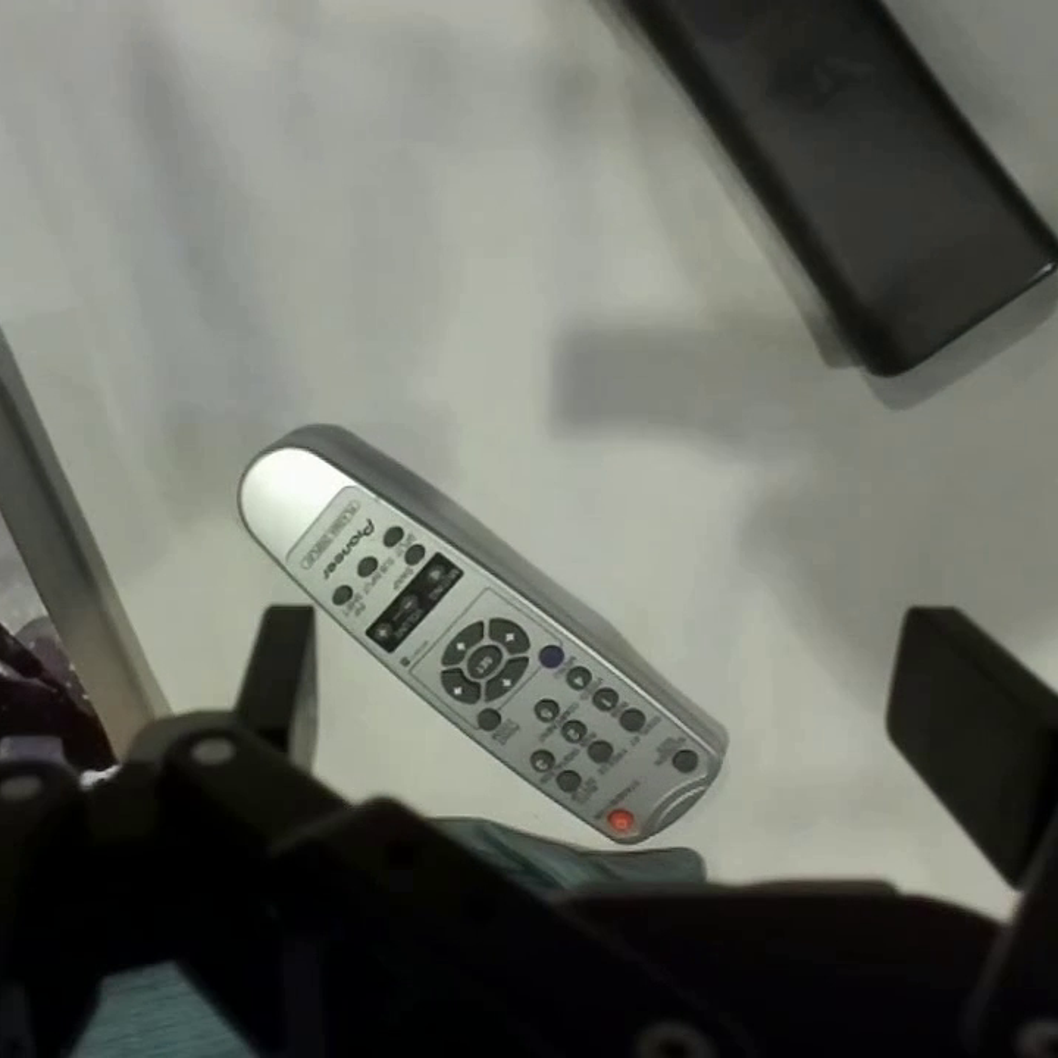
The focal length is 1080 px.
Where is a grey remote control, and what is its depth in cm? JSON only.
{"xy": [470, 626], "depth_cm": 31.2}
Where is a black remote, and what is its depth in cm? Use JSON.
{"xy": [908, 222], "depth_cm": 26.9}
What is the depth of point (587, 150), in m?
0.291
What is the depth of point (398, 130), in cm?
29.6
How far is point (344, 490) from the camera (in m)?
0.307
